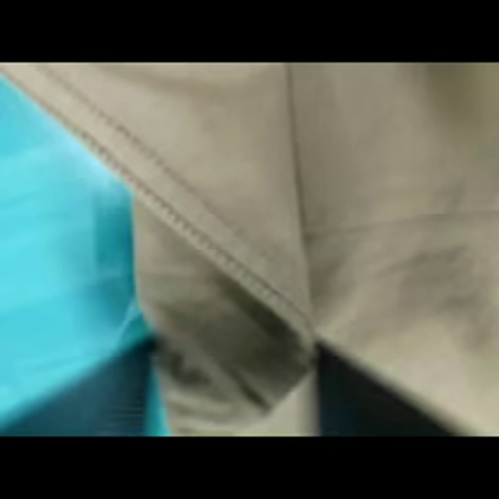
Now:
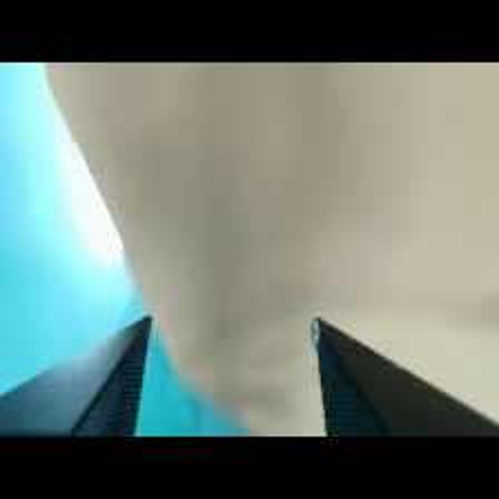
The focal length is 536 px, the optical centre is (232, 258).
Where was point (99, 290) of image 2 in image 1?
out of view
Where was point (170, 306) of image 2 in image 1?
out of view
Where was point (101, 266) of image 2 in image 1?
out of view
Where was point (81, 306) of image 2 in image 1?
out of view
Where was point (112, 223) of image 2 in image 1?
out of view
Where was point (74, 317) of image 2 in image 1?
out of view
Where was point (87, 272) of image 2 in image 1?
out of view
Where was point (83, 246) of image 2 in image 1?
out of view
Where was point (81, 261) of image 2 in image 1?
out of view
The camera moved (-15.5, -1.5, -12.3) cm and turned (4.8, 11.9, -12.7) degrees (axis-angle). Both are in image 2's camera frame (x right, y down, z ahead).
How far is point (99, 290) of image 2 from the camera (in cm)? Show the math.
Match in image 1: out of view, so can't triangulate
Estimated depth ≈ 28.9 cm
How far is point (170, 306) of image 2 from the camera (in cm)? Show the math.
Match in image 1: out of view, so can't triangulate
Estimated depth ≈ 29.5 cm
